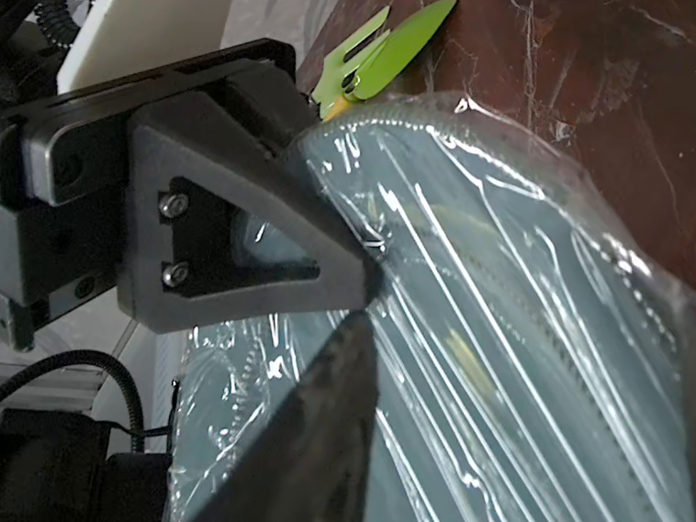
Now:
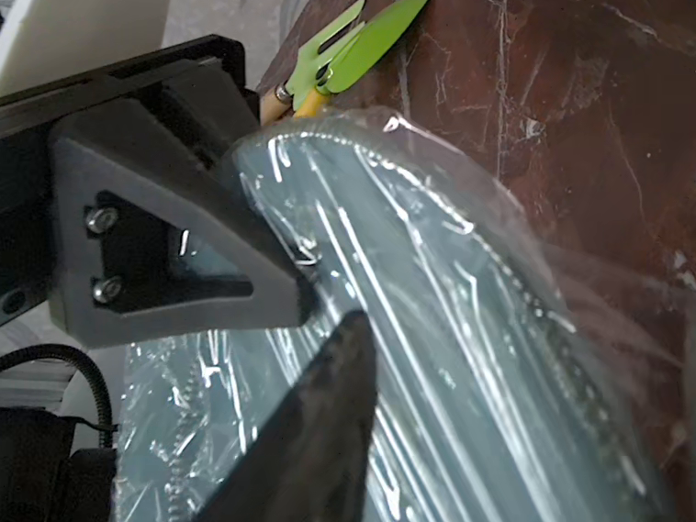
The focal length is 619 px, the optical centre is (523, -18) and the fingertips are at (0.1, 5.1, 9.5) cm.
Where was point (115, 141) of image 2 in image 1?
[189, 130]
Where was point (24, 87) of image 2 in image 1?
[99, 81]
